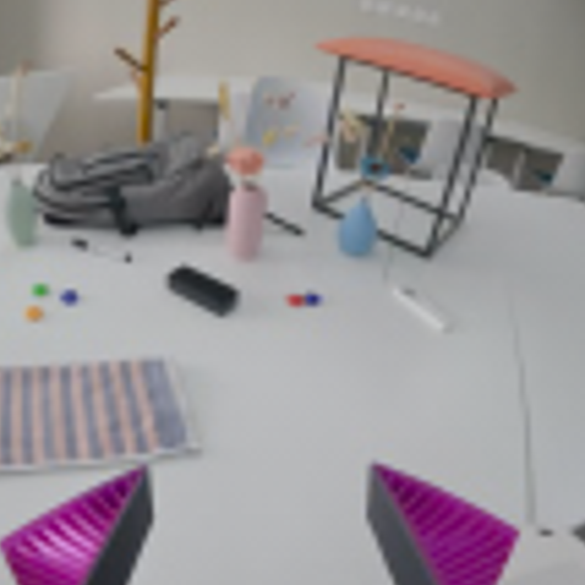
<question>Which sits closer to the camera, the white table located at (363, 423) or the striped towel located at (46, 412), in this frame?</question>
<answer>The striped towel.</answer>
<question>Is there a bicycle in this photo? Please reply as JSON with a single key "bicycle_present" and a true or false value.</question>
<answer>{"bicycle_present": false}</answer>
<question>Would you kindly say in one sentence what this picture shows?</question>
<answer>It shows a gripper's view over a white table with assorted everyday objects spread across it.</answer>
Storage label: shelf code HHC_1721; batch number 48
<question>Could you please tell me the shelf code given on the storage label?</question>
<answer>HHC_1721</answer>
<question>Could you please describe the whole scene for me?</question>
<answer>A white tabletop holds a grey backpack, some vases, a black case, a striped cloth, a few small colourful items and a stool-like object with a dark frame and an orange-red top. Two magenta and dark gripper fingers reach in from the bottom edge. Behind the table are a wooden stand with pegs, some chairs and a plain pale wall.</answer>
